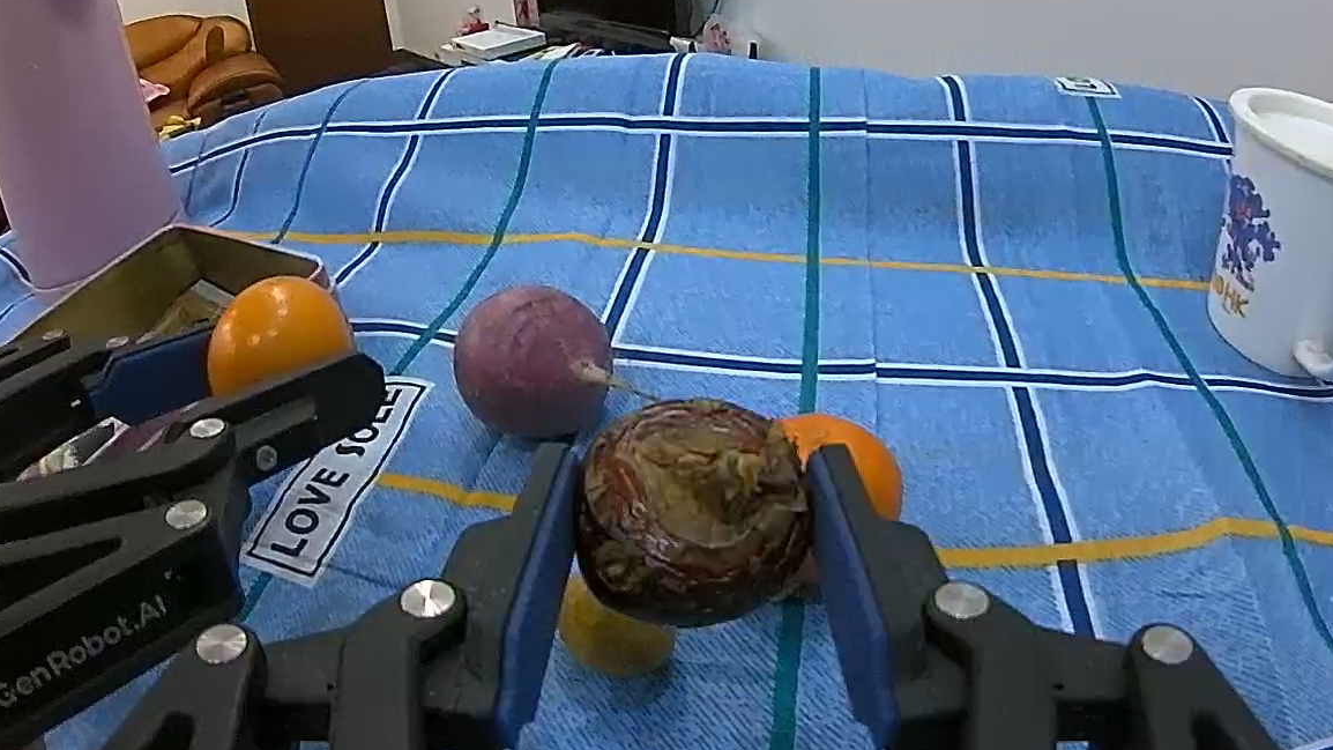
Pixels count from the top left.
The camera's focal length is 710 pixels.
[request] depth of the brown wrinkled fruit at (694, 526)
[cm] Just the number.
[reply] 10.3
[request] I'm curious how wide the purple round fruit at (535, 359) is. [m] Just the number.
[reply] 0.050
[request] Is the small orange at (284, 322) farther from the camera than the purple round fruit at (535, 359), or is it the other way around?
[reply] purple round fruit
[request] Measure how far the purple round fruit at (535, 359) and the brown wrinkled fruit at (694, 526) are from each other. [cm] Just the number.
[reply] 11.5
